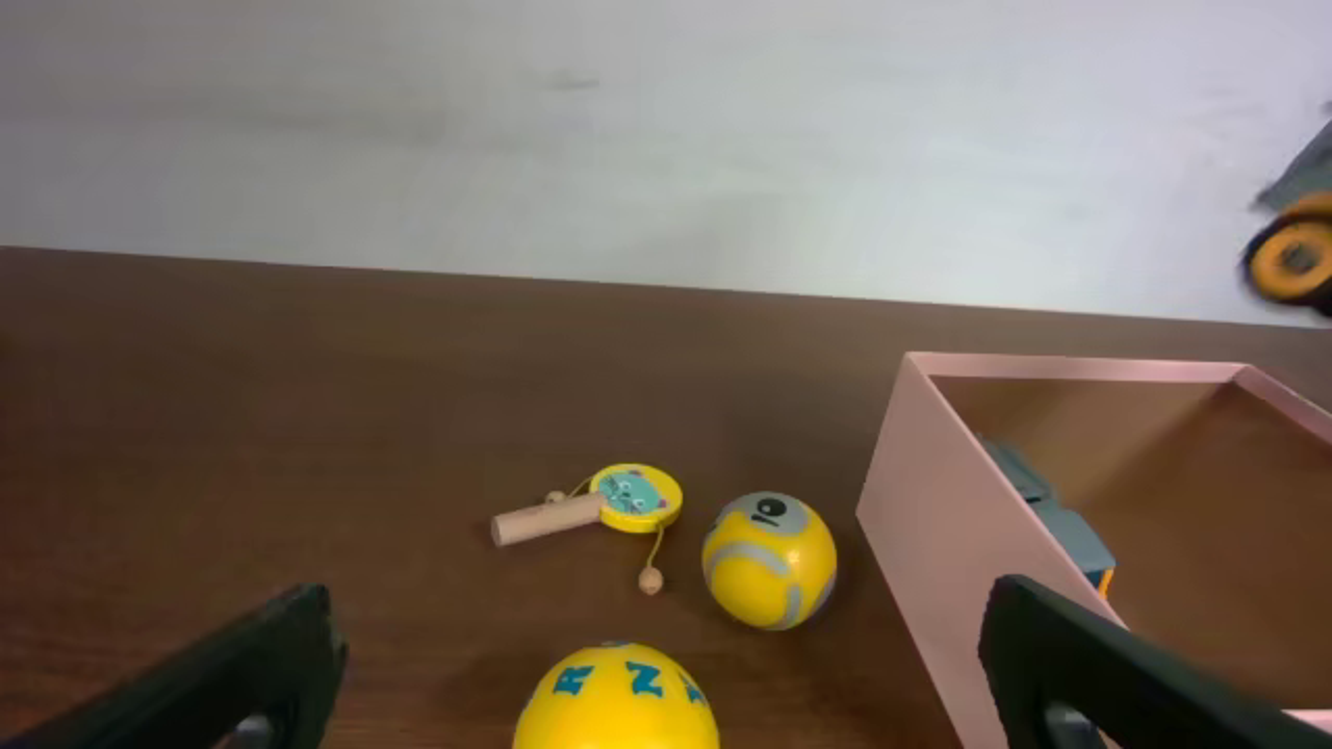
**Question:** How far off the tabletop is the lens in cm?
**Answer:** roughly 25 centimetres

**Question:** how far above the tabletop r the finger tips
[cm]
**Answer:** roughly 17 centimetres

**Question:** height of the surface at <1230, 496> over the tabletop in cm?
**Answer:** roughly 4 centimetres

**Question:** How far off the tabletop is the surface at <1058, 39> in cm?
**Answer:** roughly 23 centimetres

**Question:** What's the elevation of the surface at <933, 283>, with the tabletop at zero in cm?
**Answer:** roughly 2 centimetres

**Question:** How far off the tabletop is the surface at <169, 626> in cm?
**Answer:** roughly 0 centimetres

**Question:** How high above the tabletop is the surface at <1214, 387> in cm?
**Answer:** roughly 9 centimetres

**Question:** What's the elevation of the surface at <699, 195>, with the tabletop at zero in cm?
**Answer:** roughly 8 centimetres

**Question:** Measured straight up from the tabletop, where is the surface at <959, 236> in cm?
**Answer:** roughly 6 centimetres

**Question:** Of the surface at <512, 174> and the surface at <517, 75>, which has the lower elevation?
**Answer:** the surface at <512, 174>

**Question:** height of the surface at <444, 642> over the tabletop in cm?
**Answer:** roughly 0 centimetres

